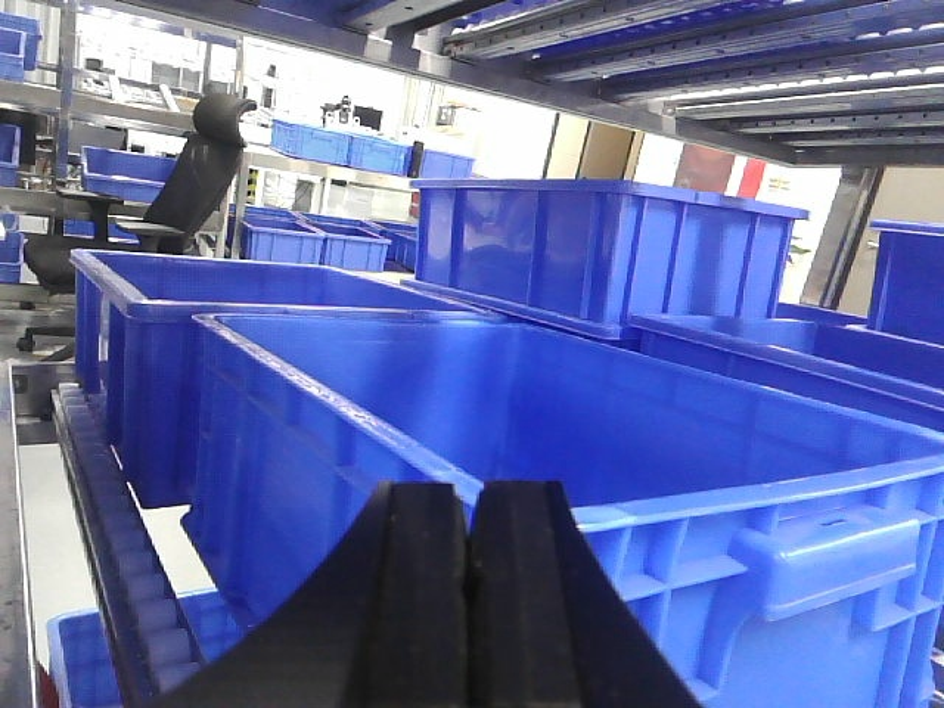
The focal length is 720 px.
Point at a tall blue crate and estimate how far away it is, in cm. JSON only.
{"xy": [571, 254], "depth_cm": 86.7}
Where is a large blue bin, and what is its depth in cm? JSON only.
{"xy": [761, 522], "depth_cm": 27.5}
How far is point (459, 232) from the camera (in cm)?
108.2
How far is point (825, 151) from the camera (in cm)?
148.3
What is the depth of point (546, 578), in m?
0.09
